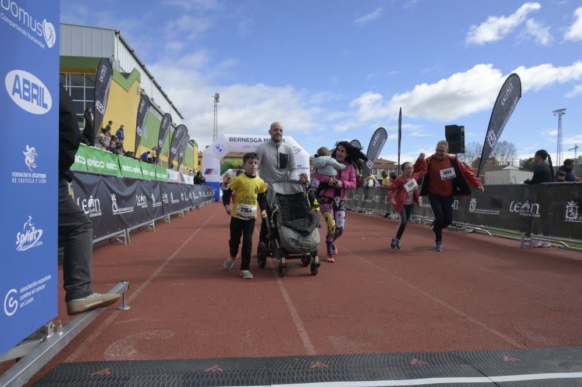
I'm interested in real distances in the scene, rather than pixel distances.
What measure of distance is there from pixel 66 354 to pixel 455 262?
5.83 meters

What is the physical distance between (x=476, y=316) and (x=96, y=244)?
6.90 m

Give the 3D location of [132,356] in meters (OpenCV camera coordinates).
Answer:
(-1.15, 1.19, 2.78)

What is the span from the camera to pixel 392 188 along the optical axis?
8266mm

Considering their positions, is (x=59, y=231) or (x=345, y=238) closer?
(x=59, y=231)

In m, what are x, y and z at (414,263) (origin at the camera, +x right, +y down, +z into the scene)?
(2.05, 1.17, 6.36)

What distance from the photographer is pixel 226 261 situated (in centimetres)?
566

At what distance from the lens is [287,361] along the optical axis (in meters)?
2.71

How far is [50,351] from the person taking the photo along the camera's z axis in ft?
7.29

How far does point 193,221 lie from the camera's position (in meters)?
14.1

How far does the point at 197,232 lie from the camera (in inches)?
420

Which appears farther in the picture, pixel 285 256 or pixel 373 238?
pixel 373 238

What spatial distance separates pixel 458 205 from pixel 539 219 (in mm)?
3373

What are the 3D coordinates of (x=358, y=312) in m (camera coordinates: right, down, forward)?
(0.68, 1.19, 3.80)

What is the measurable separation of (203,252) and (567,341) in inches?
227

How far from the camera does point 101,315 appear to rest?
12.0 ft

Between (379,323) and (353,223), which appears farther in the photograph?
(353,223)

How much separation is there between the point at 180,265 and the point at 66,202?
3580 mm

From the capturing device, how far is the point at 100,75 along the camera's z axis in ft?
40.2

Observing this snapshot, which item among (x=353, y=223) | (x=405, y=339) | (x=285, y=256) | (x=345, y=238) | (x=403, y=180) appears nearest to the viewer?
(x=405, y=339)

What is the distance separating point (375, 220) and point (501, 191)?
6.32 meters

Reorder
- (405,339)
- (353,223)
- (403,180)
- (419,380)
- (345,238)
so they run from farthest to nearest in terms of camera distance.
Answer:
1. (353,223)
2. (345,238)
3. (403,180)
4. (405,339)
5. (419,380)

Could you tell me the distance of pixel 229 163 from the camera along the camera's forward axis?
1769 inches
